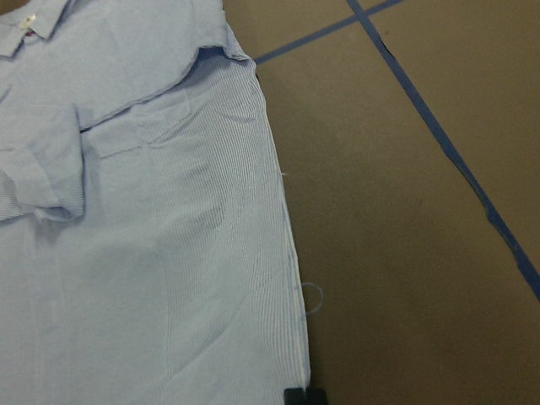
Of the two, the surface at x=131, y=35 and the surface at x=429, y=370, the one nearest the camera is the surface at x=429, y=370.
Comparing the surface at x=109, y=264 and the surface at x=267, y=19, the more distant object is the surface at x=267, y=19.
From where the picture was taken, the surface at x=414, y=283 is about 0.30 m away.
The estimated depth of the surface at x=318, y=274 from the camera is 0.32 m.
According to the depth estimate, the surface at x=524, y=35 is 0.36 m from the camera.
